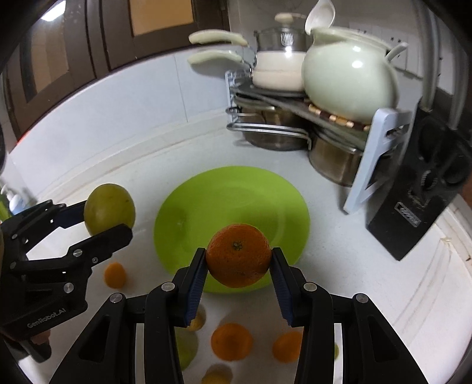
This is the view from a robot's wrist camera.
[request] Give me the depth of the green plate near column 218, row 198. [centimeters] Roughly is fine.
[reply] 29 cm
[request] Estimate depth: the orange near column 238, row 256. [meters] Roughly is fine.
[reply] 0.10 m
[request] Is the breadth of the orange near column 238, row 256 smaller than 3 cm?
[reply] no
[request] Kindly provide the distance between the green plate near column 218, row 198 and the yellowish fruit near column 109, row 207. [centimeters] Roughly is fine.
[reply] 19 cm
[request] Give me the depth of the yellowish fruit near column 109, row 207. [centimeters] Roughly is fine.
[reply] 11 cm
